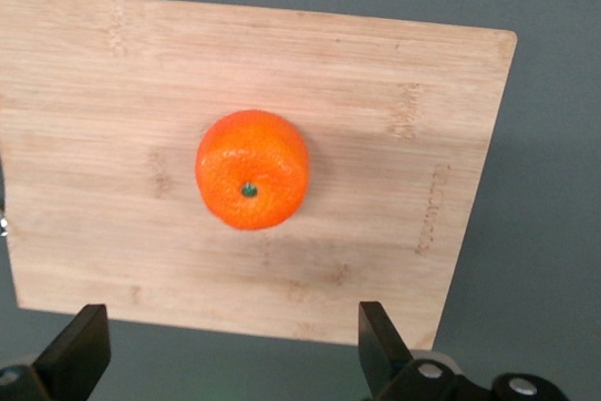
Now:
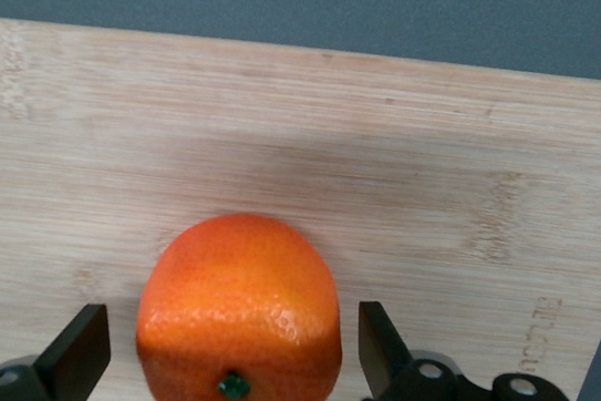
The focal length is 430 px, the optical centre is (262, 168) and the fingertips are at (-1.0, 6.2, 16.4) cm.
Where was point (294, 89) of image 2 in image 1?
[282, 34]
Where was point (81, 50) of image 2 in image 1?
[156, 13]
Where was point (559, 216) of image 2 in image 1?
[444, 111]
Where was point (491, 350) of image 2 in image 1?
[409, 200]
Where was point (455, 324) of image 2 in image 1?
[385, 182]
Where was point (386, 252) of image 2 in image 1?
[340, 135]
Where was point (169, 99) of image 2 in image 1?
[208, 42]
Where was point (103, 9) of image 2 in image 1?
out of view
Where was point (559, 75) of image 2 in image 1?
[438, 23]
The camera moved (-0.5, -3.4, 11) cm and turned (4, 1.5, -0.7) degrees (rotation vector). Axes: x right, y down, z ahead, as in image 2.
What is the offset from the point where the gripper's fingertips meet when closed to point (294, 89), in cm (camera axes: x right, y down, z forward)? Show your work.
Same point in image 1: (282, 34)
Lens distortion: small
With the camera's turn undone = (282, 34) rotated by (-4, -1.5, 0.7) degrees = (272, 67)
Parallax in x = 272 - 294 = -22 px
Pixels from centre = 272 - 262 = 10 px
Depth = (focal length * move right - pixels from centre * move ahead) / parallax = (430 * (-0.5) - 10 * 11) / (-22) = (-215 - 110) / (-22) = -325 / (-22) = 14.8 cm
Right of the camera = (x - centre x) * depth / focal length = (294 - 262) * 14.8 / 430 = 1.1 cm
Down from the camera = (y - centre y) * depth / focal length = (89 - 168) * 14.8 / 430 = -2.7 cm
Offset = (right, down, depth) - fingertips = (1.1, -2.7, 14.8) - (-1.0, 6.2, 16.4) = (2.1, -8.9, -1.6) cm
Would the fingertips close on that exact spot? no
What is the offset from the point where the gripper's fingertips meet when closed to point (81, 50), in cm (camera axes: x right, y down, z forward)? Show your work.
Same point in image 1: (156, 13)
Lens distortion: small
With the camera's turn undone = (156, 13) rotated by (-4, -1.5, 0.7) degrees = (148, 44)
Parallax in x = 148 - 81 = 67 px
Pixels from centre = 148 - 262 = -114 px
Depth = (focal length * move right - pixels from centre * move ahead) / parallax = (430 * (-0.5) - (-114) * 11) / 67 = (-215 - (-1254)) / 67 = 1039 / 67 = 15.5 cm
Right of the camera = (x - centre x) * depth / focal length = (81 - 262) * 15.5 / 430 = -6.5 cm
Down from the camera = (y - centre y) * depth / focal length = (50 - 168) * 15.5 / 430 = -4.3 cm
Offset = (right, down, depth) - fingertips = (-6.5, -4.3, 15.5) - (-1.0, 6.2, 16.4) = (-5.5, -10.5, -0.9) cm
Would the fingertips close on that exact spot? no
